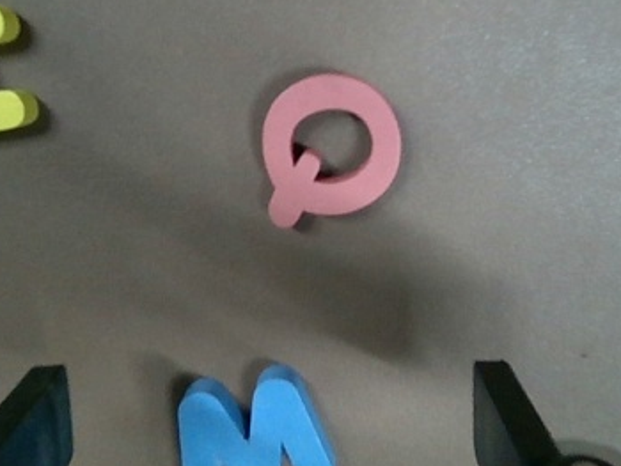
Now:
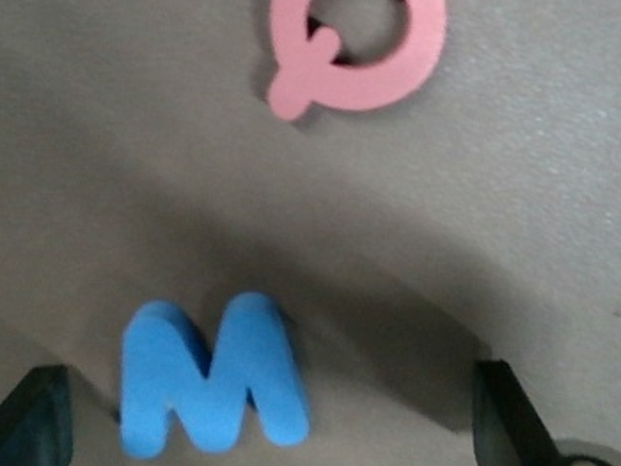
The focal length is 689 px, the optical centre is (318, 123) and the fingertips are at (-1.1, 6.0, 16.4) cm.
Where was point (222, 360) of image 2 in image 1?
[258, 422]
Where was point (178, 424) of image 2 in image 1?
out of view
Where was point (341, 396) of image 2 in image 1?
[361, 443]
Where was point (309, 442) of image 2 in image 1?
out of view
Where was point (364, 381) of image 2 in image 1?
[380, 430]
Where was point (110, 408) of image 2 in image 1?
out of view
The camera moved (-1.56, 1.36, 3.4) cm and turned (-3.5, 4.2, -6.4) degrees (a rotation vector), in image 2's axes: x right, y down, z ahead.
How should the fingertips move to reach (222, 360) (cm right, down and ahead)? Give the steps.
Same point in image 1: (258, 422)
Lens distortion: small
With the camera's turn undone = (258, 422) rotated by (3.5, -4.2, 6.4) degrees = (178, 365)
Disparity in x = 178 − 222 = -44 px
Pixels from centre = 178 − 318 = -140 px
Depth = (focal length × move right − pixels from centre × move ahead) ÷ disparity = (689 × (-1.56) − (-140) × 3.4) ÷ (-44) = (-1074.84 − (-476)) ÷ (-44) = -598.84 ÷ (-44) = 13.6 cm
Right of the camera = (x − centre x) × depth ÷ focal length = (222 − 318) × 13.6 ÷ 689 = -1.9 cm
Down from the camera = (y − centre y) × depth ÷ focal length = (360 − 123) × 13.6 ÷ 689 = 4.7 cm
Offset = (right, down, depth) − fingertips = (-1.9, 4.7, 13.6) − (-1.1, 6.0, 16.4) = (-0.8, -1.3, -2.8) cm
Would the fingertips close on that exact spot? maybe
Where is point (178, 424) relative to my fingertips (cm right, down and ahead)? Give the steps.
Same point in image 1: out of view, so can't triangulate
Estimated depth ≈ 14.5 cm
Right of the camera = (x − centre x) × depth ÷ focal length = (178 − 318) × 14.5 ÷ 689 = -2.9 cm
Down from the camera = (y − centre y) × depth ÷ focal length = (424 − 123) × 14.5 ÷ 689 = 6.3 cm
Offset = (right, down, depth) − fingertips = (-2.9, 6.3, 14.5) − (-1.1, 6.0, 16.4) = (-1.8, 0.3, -1.9) cm
Would the fingertips close on that exact spot? yes
